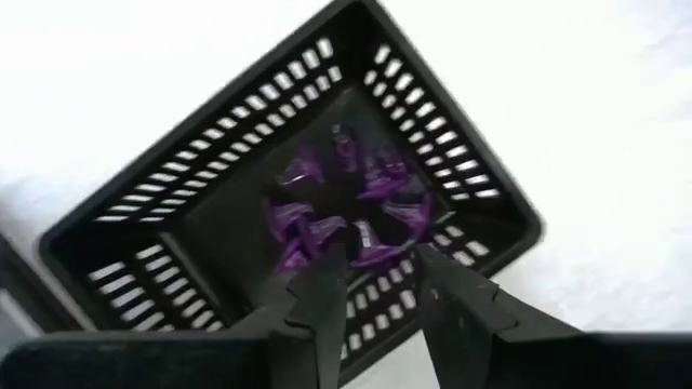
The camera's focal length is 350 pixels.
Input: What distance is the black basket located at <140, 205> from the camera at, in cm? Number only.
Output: 14.8
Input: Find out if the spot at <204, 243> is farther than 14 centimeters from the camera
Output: Yep.
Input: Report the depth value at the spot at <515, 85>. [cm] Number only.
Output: 17.6
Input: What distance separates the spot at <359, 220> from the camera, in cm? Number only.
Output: 17.8
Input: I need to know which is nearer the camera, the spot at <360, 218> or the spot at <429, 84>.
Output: spot at <429, 84>
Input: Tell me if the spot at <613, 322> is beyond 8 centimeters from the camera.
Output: Yep.
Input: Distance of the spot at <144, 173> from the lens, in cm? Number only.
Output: 13.0
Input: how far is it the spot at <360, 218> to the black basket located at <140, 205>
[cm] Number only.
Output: 10.0
